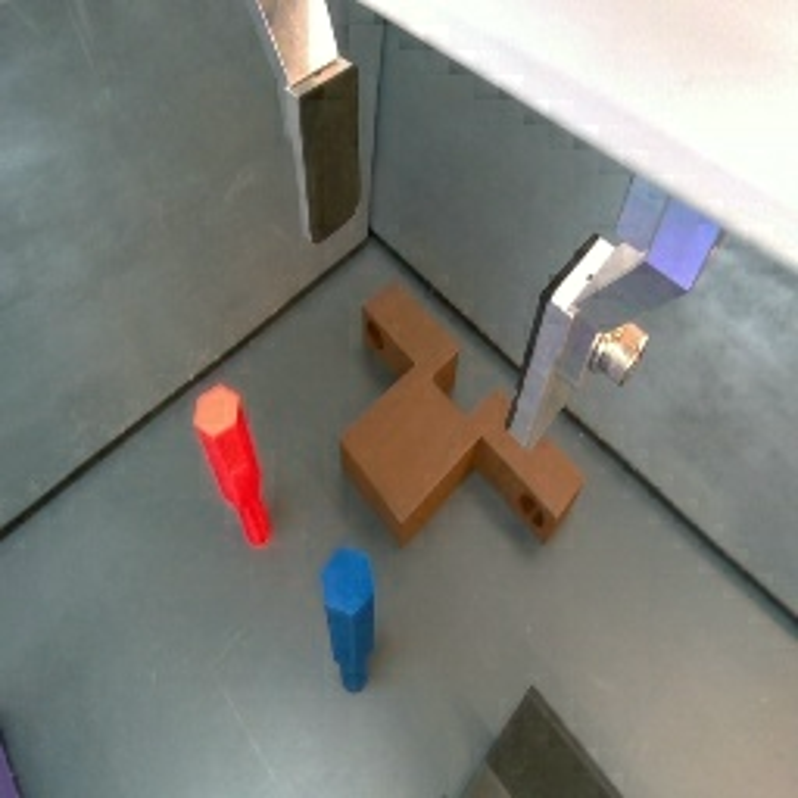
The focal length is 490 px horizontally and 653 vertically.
**In the robot's view, is the red peg at pixel x=235, y=462 wider than 4cm?**
No

**Give the horizontal direction the red peg at pixel x=235, y=462 has to move in to be centred in the image.**
right

**What should the robot do to move the red peg at pixel x=235, y=462 to where the blue peg at pixel x=350, y=618 is? Give the distances along the camera's left/right, up/down and forward/back. (in centimetres) Use signs: + is right and down and forward.**
6.3, 4.0, -5.7

